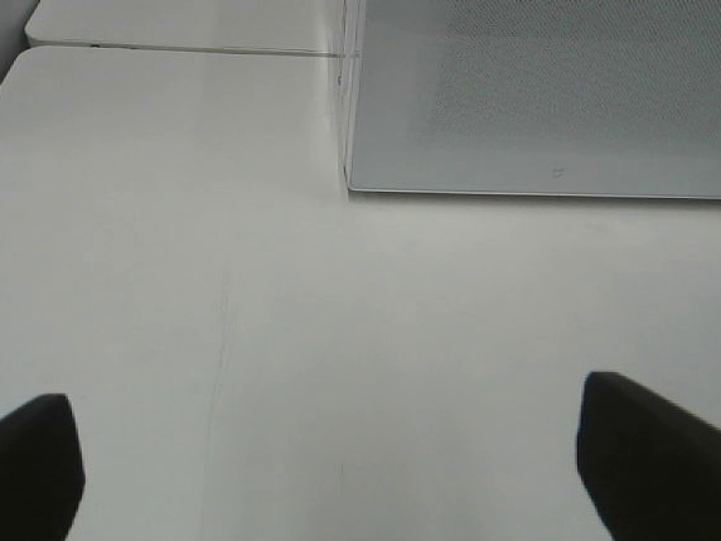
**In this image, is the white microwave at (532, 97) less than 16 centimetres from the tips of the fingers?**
Nope.

